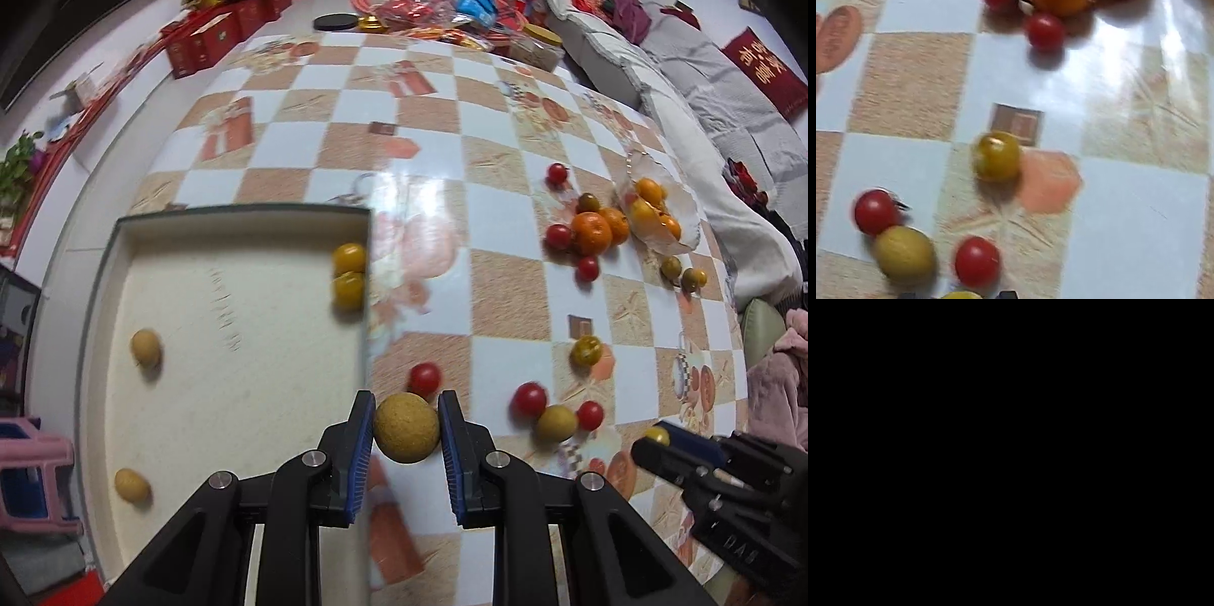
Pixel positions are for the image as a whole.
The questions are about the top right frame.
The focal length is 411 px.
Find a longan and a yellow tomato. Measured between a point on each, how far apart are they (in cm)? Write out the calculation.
Longan: at (903, 253), depth ≈ 17.2 cm
Yellow tomato: at (996, 156), depth ≈ 17.4 cm
Difference in the image plane ≈ 5.7 cm
Depth difference = 17.4 - 17.2 = 0.2 cm
Distance = sqrt(difference in the image plane^2 + depth difference^2) = sqrt(5.7^2 + 0.2^2) = 5.7 cm
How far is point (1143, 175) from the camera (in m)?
0.17
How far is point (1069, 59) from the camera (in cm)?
19.3
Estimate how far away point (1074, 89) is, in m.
0.19
